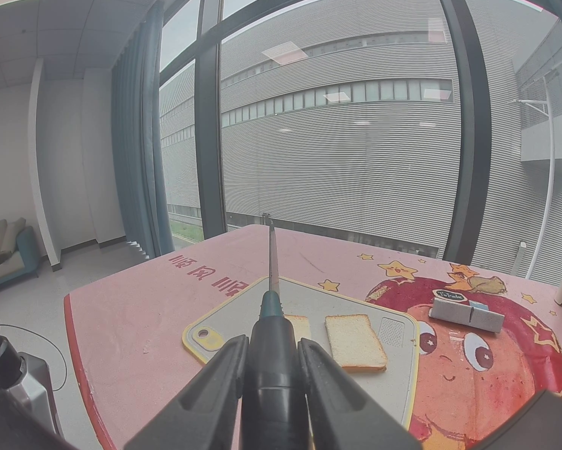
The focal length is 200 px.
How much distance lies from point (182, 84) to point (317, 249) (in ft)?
5.893

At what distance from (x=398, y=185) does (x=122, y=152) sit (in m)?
2.643

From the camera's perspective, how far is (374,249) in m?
0.477

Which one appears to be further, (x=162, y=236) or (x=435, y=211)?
(x=162, y=236)

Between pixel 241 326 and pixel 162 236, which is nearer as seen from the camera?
pixel 241 326

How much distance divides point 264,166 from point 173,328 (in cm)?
105.7

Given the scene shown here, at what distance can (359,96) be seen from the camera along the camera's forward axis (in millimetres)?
771

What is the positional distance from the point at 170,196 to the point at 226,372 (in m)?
2.136

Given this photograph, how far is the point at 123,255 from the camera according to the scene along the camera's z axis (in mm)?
2232

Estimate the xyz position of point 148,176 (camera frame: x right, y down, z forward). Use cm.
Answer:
(-119.0, -46.0, 155.3)

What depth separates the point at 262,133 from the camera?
3.648 feet

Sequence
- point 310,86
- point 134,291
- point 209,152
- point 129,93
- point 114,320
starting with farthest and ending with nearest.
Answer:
point 129,93 → point 209,152 → point 310,86 → point 134,291 → point 114,320

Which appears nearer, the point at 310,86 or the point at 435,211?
the point at 435,211

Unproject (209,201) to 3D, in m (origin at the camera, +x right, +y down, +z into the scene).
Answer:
(-0.503, -0.167, 1.346)

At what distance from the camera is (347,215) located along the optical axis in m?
0.943

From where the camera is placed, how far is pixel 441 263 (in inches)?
15.15

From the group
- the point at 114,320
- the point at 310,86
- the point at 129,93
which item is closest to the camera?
the point at 114,320

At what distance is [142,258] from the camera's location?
7.019 feet

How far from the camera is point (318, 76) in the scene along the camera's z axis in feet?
2.770

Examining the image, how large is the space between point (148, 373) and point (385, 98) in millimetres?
1076

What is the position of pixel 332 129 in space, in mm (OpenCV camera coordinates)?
(245, -457, 885)

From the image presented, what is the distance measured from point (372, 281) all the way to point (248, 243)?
1.056 feet

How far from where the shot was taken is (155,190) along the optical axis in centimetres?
159.3
